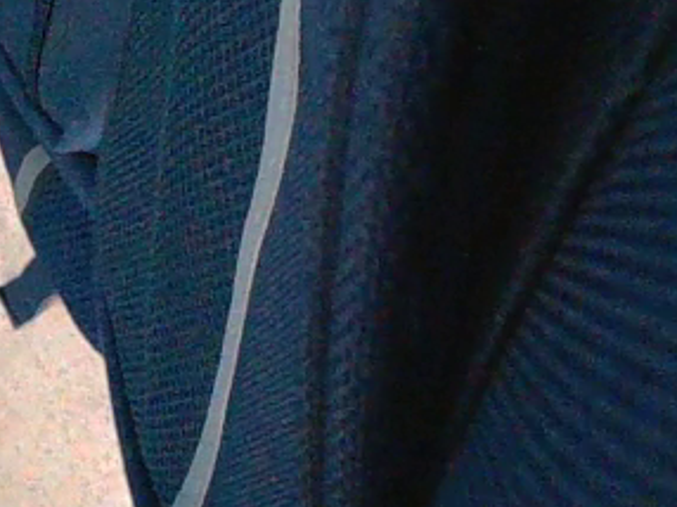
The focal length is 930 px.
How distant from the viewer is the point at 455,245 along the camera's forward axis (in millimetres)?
70

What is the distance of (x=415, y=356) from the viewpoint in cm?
7.2

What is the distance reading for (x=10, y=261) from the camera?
509mm

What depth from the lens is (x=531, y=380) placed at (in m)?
0.065

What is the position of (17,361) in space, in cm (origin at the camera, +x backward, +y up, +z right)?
(-53.3, -6.1, -18.1)

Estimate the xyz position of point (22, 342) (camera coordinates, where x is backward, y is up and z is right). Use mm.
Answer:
(-518, -49, -174)

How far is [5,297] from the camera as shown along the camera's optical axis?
51.2cm

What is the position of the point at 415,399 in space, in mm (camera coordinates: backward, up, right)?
(-73, -11, 6)

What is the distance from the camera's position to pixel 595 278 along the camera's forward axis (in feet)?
0.204

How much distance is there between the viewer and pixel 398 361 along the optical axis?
0.071m

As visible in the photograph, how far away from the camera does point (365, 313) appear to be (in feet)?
0.231

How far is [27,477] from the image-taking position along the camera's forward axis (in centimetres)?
56.6
